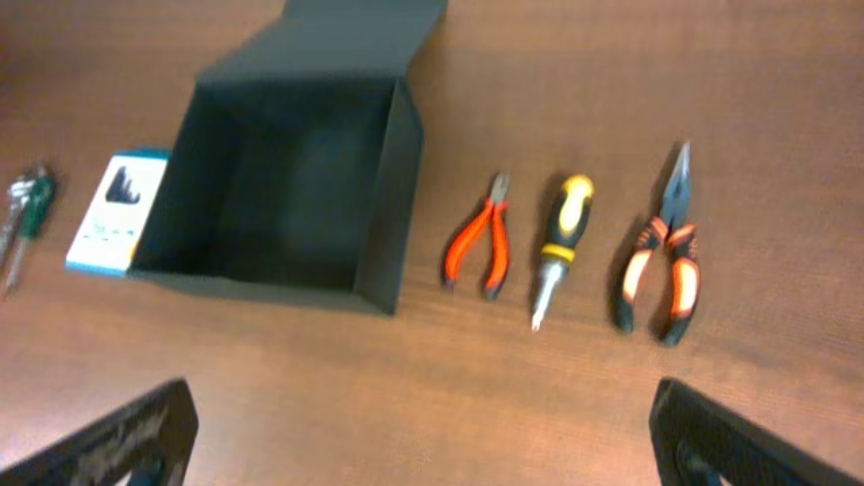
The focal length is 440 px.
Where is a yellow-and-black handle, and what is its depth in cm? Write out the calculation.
Pixel: (571, 208)
Edge pixels: (554, 259), (582, 176)
Apparent size = √((582 − 554)² + (259 − 176)²) = 88 px
Physical size ≈ 7.2 cm
Depth = focal length × physical size / apparent size = 440 × 7.2 / 88 = 36.0 cm
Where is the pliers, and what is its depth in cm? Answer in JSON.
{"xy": [490, 216], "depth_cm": 37.8}
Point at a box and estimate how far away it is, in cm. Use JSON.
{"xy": [277, 227], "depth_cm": 42.2}
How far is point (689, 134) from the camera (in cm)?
37.1
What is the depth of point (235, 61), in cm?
41.9
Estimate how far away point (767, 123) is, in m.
0.361
